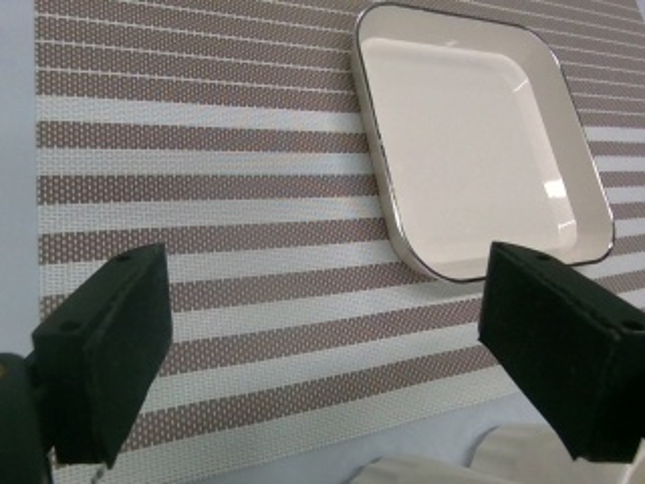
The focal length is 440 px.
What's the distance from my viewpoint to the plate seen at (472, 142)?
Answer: Around 25.8 cm
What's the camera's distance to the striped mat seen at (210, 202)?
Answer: Around 18.0 cm
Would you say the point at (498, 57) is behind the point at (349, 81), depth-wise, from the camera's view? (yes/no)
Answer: Yes
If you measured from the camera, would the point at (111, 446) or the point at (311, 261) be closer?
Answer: The point at (111, 446)
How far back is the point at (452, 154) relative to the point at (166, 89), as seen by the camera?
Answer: Around 6.4 cm
